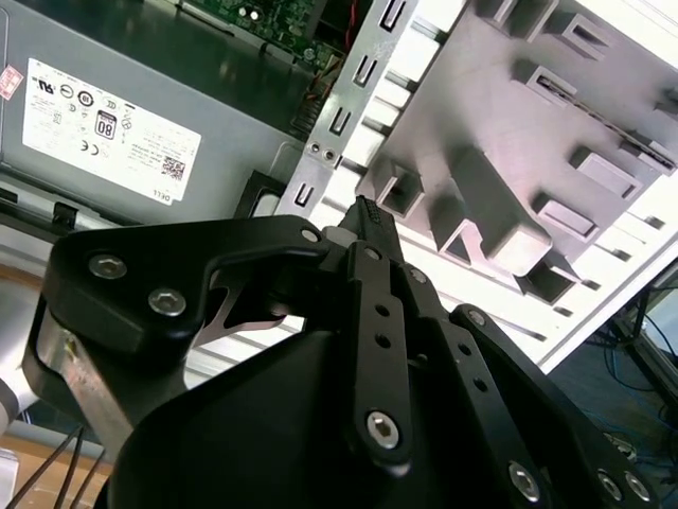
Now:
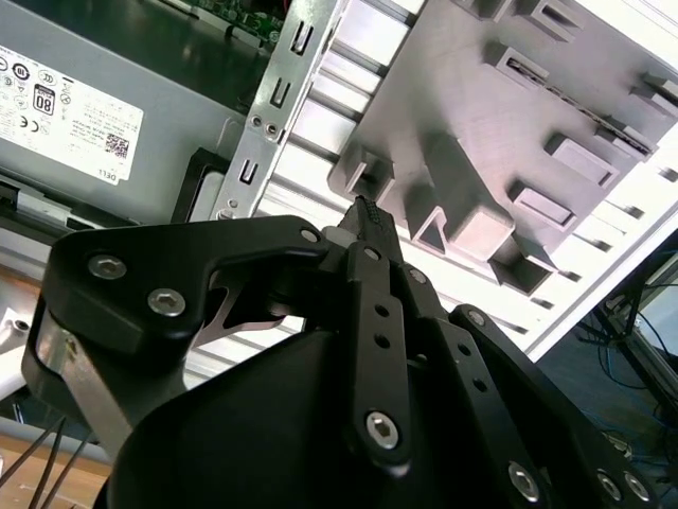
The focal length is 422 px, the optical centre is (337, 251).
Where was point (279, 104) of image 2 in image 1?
[338, 132]
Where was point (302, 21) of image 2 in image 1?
[366, 55]
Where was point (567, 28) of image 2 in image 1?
[597, 47]
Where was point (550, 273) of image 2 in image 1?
[573, 283]
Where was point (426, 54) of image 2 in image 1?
[456, 71]
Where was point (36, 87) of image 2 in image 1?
[99, 113]
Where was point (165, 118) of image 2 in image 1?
[222, 142]
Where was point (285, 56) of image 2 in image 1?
[347, 88]
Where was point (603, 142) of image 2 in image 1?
[627, 156]
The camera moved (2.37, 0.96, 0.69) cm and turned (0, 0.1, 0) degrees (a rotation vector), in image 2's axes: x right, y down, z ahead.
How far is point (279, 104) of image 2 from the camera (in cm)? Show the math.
Same point in image 1: (338, 132)
Lens distortion: small
Without the rotation = (338, 132) rotated by (0, -0.1, 0) degrees = (337, 132)
Disparity in x = 337 − 279 = 58 px
Pixels from centre = 337 − 337 = 0 px
Depth = (focal length × move right − pixels from centre × move ahead) ÷ disparity = (422 × 2.37 − 0 × 0.69) ÷ 58 = (1000.14 − 0) ÷ 58 = 1000.14 ÷ 58 = 17.2 cm
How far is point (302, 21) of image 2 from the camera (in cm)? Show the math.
Same point in image 1: (366, 55)
Lens distortion: small
Without the rotation = (366, 55) rotated by (0, -0.1, 0) degrees = (365, 55)
Disparity in x = 365 − 302 = 63 px
Pixels from centre = 365 − 337 = 28 px
Depth = (focal length × move right − pixels from centre × move ahead) ÷ disparity = (422 × 2.37 − 28 × 0.69) ÷ 63 = (1000.14 − 19.32) ÷ 63 = 980.82 ÷ 63 = 15.6 cm
